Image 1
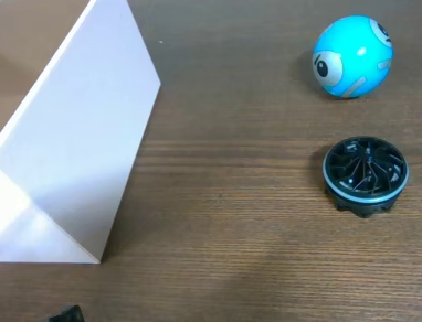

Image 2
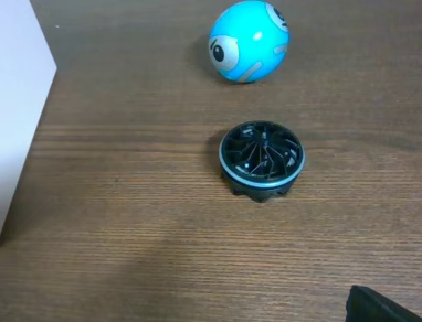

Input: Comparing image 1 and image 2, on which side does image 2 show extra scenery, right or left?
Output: Right
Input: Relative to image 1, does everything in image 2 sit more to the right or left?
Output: Left
